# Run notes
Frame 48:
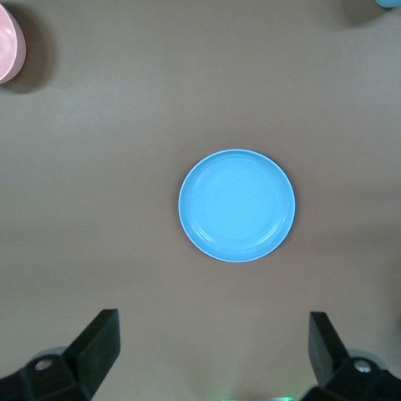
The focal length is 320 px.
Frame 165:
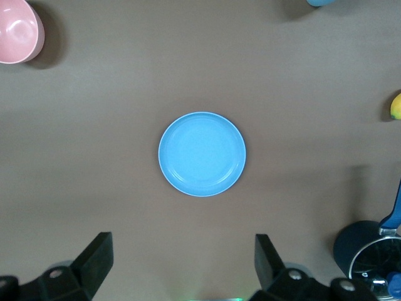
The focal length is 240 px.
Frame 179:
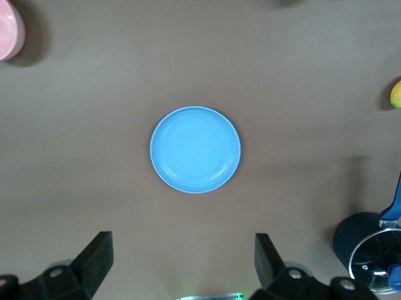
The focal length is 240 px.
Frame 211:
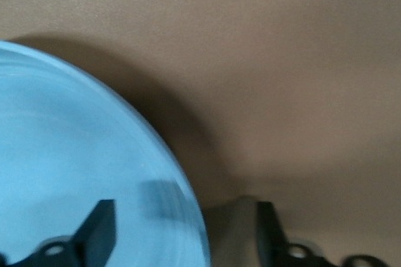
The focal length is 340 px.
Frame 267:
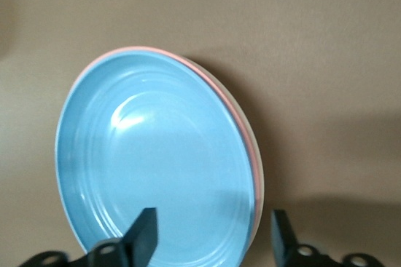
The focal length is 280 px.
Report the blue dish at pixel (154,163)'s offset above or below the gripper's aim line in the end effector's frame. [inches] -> 0.4 up
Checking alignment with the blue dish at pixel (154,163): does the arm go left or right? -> left
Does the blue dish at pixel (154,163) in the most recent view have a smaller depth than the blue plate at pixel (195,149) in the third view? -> yes
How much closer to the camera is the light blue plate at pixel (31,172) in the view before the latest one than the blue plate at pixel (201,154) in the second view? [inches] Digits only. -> 15.4
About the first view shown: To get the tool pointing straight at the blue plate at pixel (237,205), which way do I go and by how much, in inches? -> 0.5 to the right and 0.2 up
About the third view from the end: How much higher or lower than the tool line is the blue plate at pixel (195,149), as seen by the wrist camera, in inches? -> 0.7 up
